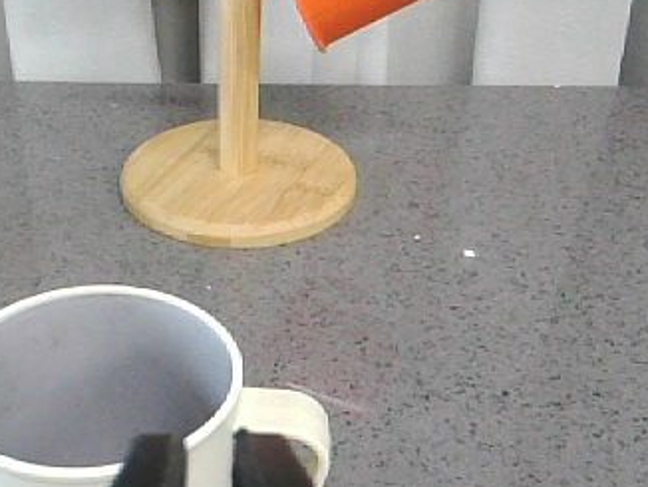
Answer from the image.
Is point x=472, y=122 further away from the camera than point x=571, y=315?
yes

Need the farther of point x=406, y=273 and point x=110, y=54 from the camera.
point x=110, y=54

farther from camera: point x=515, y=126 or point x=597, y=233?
point x=515, y=126

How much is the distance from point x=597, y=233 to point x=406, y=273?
roughly 10.8 cm

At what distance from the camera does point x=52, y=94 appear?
roughly 63.8 cm

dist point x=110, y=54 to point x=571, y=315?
roughly 36.3 cm

